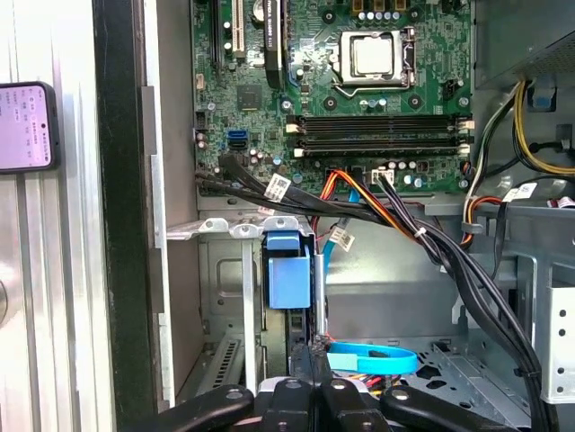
The camera sees the spot at 213,319 at a depth of 0.34 m.
The scene depth at the spot at 142,105 is 0.16 m.
From where the picture was taken, the spot at 175,111 is about 0.26 m away.
The camera is separated from the spot at 66,284 by 0.34 m.
